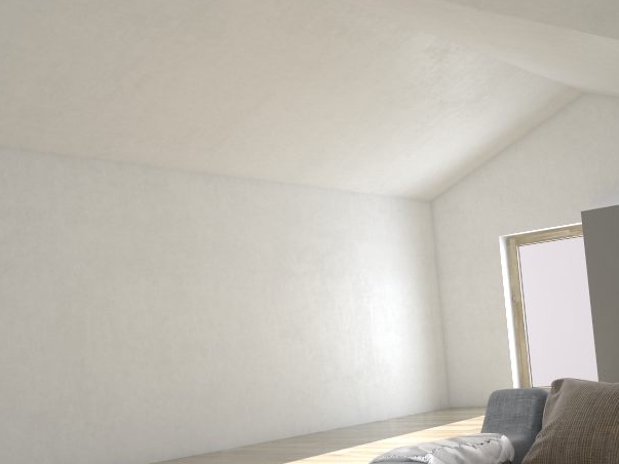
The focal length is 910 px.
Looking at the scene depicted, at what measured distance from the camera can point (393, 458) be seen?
257 cm

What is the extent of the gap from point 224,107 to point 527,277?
5036 millimetres

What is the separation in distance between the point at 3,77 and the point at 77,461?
10.5 ft

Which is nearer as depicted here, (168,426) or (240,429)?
(168,426)

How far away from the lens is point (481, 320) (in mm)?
11647

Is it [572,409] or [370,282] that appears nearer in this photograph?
[572,409]

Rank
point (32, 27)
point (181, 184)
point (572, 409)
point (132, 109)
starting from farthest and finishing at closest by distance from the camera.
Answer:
point (181, 184)
point (132, 109)
point (32, 27)
point (572, 409)

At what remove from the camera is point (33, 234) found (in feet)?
25.4

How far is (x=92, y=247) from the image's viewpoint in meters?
8.16

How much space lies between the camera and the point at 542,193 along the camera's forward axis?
439 inches

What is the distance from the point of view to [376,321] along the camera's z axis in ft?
36.1

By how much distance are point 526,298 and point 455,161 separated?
1.96m

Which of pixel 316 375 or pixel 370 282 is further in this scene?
pixel 370 282

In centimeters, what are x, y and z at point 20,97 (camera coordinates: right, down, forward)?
(-221, -103, 715)

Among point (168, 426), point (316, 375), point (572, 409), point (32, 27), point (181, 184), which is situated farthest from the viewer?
point (316, 375)

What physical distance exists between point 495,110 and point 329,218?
2.27 metres

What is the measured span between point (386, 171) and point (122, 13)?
481cm

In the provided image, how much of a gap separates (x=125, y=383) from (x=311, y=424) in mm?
2497

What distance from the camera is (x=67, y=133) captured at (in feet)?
25.6

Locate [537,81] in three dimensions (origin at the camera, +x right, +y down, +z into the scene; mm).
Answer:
(2532, -1665, 10126)

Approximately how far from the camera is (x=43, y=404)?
755 centimetres

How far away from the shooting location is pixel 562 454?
8.63 feet

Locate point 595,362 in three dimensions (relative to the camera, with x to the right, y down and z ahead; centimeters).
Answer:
(346, 158, 1079)
